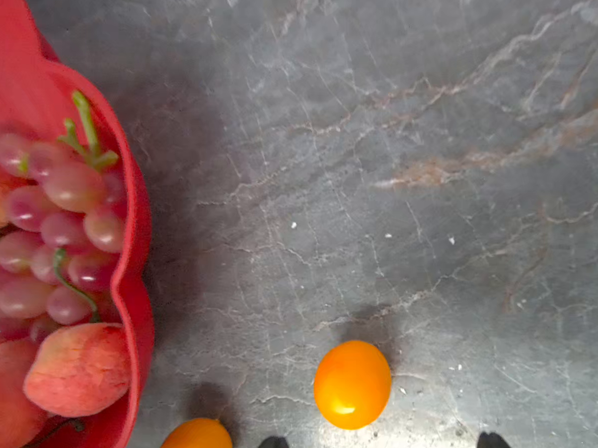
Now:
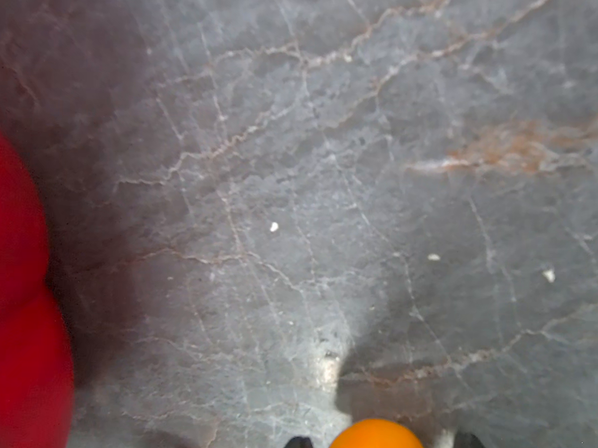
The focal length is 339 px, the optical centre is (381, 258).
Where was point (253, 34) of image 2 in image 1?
[287, 118]
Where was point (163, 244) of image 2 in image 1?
[221, 241]
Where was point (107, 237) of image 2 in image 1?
[183, 240]
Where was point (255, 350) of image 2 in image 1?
[277, 309]
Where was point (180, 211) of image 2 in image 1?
[235, 219]
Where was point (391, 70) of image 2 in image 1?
[361, 134]
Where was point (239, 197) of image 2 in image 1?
[273, 208]
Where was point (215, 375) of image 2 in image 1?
[248, 331]
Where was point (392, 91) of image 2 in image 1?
[362, 145]
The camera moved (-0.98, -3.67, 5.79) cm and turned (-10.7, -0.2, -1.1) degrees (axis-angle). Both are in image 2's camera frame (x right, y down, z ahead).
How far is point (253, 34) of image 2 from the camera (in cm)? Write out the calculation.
Match in image 1: (287, 118)
Lens distortion: small, but non-square pixels can throw off triangulation
Depth by eye ~ 8.7 cm
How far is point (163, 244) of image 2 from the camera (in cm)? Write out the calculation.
Match in image 1: (221, 241)
Lens distortion: small
Corrected for the turn = (221, 241) rotated by (10.7, 0.2, 1.1) degrees = (219, 173)
Shift in y = 173 - 244 = -71 px
Pixels from centre = 173 - 258 = -85 px
Depth = (focal length * move down - pixels from centre * move ahead) / shift = (339 * (-3.67) - (-85) * 5.79) / (-71) = (-1244.13 - (-492.15)) / (-71) = -751.98 / (-71) = 10.6 cm
